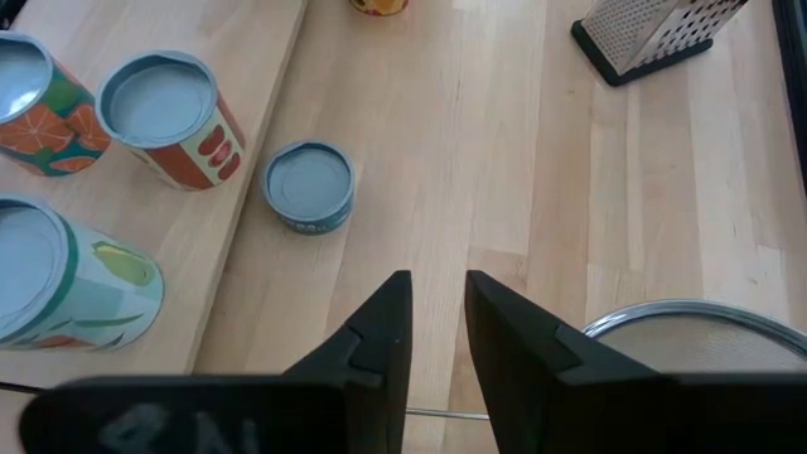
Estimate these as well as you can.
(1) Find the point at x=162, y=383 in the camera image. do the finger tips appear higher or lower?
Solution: Higher
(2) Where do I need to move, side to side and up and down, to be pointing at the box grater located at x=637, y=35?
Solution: Right by 186 mm and up by 87 mm
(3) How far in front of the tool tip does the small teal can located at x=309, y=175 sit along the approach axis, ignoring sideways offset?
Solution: 197 mm
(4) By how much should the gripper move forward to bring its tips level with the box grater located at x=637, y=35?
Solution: 278 mm
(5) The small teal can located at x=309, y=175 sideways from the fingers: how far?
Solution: Left by 79 mm
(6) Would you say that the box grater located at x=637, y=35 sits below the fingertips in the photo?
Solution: No
